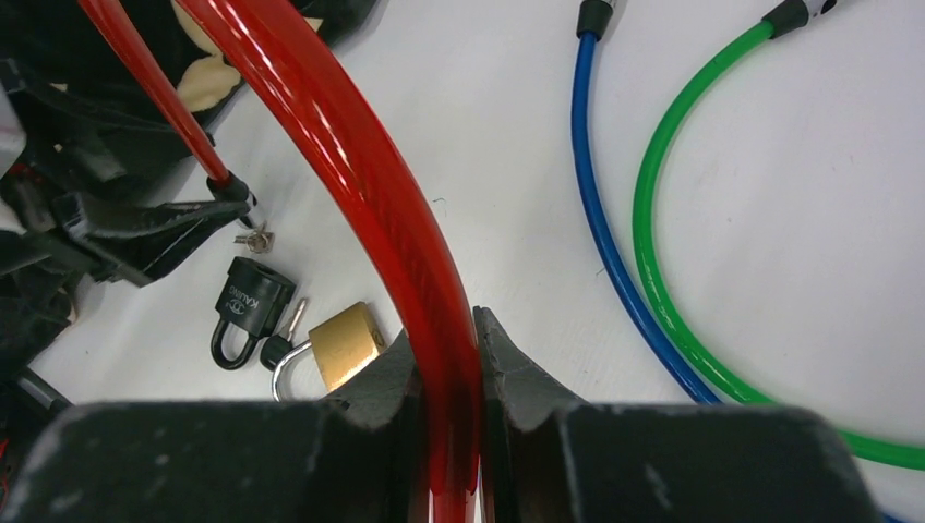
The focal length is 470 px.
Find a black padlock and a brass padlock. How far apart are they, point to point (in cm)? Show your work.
Black padlock: pixel (259, 289), depth ≈ 37.0 cm
Brass padlock: pixel (348, 343), depth ≈ 34.9 cm
Offset across the image ≈ 8.5 cm
Depth offset = 37.0 − 34.9 = 2.1 cm
Straight-line distance = √(offset across the image² + depth offset²) = √(8.5² + 2.1²) = 8.8 cm
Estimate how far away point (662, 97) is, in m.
0.335
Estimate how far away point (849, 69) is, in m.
0.305
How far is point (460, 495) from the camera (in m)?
0.098
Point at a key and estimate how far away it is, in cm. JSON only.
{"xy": [277, 345], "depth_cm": 37.8}
